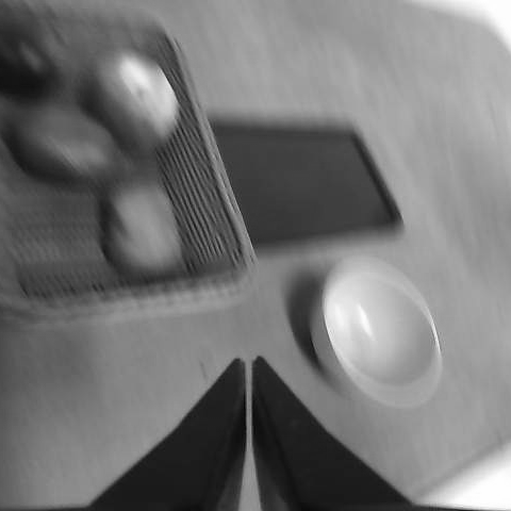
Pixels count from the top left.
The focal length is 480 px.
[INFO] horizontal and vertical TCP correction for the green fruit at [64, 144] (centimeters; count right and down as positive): (-13.8, -2.3)
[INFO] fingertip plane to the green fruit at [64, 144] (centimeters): 26.0
